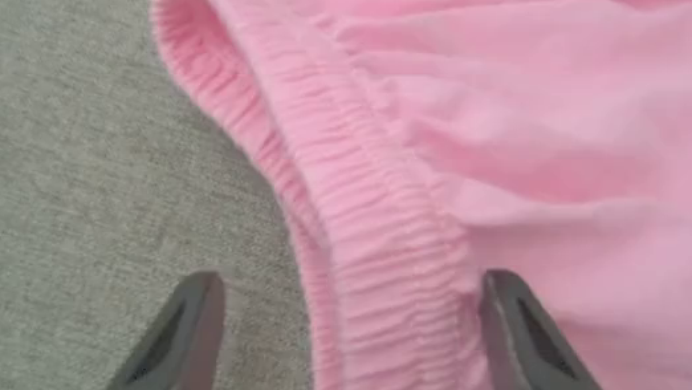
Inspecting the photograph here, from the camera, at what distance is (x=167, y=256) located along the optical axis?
0.460 ft

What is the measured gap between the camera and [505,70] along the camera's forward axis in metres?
0.17

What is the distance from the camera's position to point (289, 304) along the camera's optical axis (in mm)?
141

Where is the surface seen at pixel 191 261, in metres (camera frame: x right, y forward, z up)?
(-0.033, 0.141, -0.014)

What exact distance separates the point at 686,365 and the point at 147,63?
0.459 ft

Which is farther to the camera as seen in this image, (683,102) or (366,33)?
(683,102)

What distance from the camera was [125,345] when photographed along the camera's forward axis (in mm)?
131

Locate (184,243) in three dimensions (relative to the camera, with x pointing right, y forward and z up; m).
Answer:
(-0.035, 0.142, -0.010)

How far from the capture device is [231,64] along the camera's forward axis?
14.3 cm

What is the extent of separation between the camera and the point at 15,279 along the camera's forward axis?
132mm

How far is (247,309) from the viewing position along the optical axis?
13.9 cm

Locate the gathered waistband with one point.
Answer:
[381, 265]

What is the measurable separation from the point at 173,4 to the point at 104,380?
0.257ft

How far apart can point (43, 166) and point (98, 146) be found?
0.01 m

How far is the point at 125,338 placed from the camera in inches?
5.18
